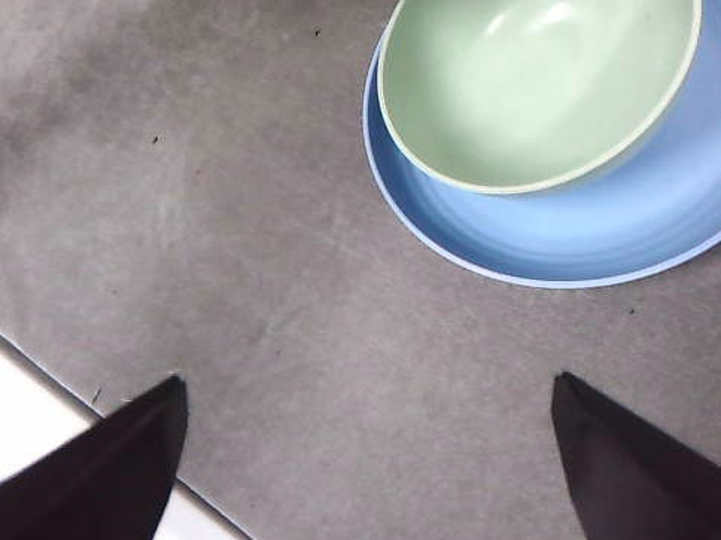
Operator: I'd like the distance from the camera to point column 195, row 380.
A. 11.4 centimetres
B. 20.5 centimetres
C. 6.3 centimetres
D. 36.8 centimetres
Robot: D.
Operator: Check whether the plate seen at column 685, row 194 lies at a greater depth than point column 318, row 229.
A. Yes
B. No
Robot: B.
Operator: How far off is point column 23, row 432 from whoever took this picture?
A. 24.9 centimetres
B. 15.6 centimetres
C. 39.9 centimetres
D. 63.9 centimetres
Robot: C.
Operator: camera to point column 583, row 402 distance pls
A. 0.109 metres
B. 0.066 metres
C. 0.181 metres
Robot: A.
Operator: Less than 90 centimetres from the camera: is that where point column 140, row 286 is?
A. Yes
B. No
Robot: A.
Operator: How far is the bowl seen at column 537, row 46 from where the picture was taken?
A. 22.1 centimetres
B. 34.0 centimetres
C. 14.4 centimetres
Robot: B.
